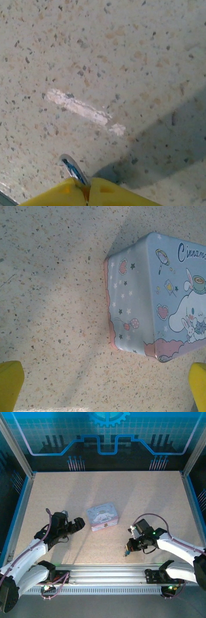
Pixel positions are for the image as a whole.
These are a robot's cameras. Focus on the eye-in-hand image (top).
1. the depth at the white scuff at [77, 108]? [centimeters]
12.3 cm
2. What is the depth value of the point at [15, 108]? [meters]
0.143 m
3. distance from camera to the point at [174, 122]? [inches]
4.1 in
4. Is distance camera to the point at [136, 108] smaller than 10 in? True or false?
true
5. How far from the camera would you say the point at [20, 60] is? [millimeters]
132 mm
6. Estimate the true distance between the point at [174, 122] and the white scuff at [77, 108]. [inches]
2.0 in
